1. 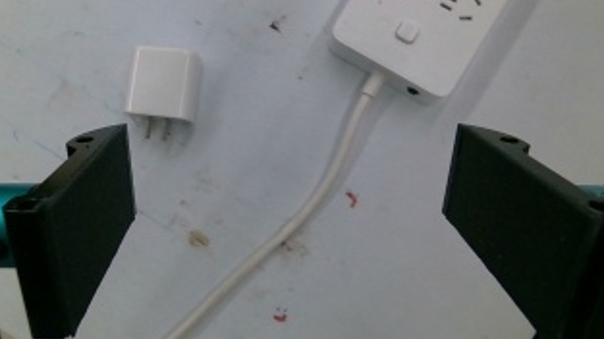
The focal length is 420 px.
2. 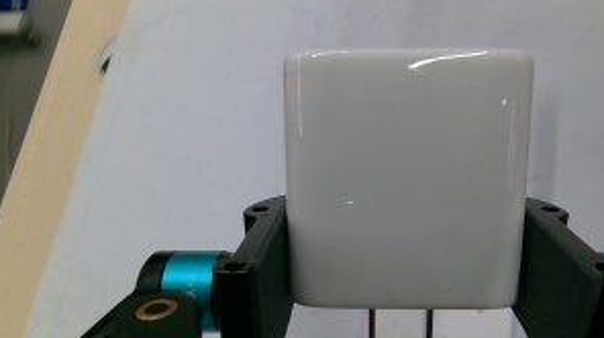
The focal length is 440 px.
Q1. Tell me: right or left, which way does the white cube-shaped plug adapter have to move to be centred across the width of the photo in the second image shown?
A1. left

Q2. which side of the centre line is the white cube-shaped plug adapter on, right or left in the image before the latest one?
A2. left

